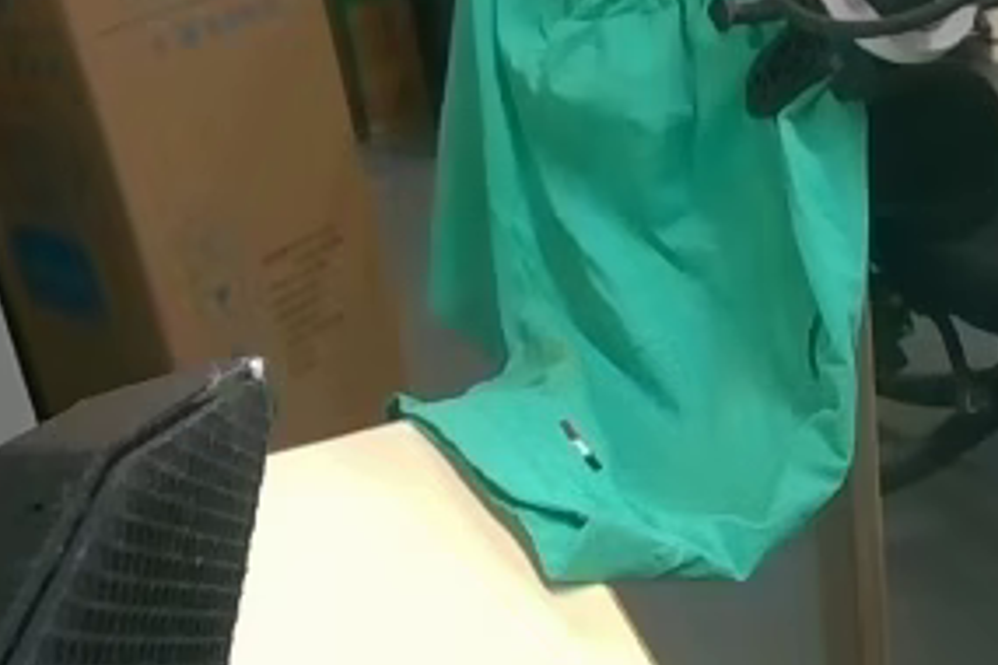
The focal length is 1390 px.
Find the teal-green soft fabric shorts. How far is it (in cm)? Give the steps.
Position in the image: (660, 239)
Edges: (438, 165), (866, 212)
Size in the image = √((866 − 438)² + (212 − 165)²) = 431 px
Actual size ≈ 17.1 cm
Depth = focal length × actual size / size in the image = 1390 × 17.1 / 431 = 55.1 cm
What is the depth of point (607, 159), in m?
0.520
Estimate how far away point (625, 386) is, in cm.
53.3
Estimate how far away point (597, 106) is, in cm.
50.8
